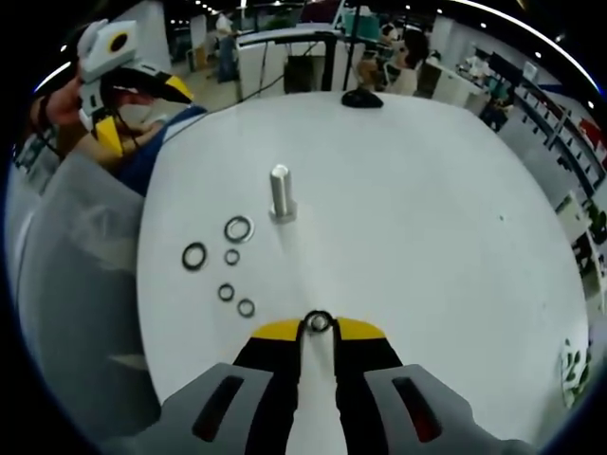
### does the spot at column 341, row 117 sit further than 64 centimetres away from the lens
no

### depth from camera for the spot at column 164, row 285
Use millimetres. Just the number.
180

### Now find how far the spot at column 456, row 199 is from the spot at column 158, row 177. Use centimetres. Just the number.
50.5

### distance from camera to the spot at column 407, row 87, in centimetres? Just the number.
138.4

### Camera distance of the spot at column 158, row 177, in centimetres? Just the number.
26.7

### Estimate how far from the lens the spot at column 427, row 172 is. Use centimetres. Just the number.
29.4

